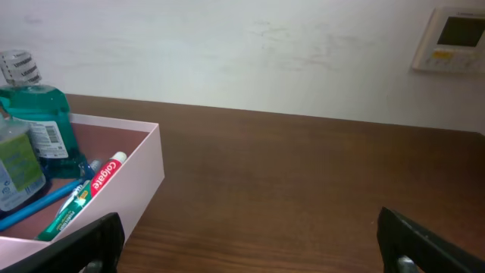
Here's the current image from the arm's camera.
From the fingertips, the distance to the mouthwash bottle near x=34, y=102 comes to 32.5 centimeters.
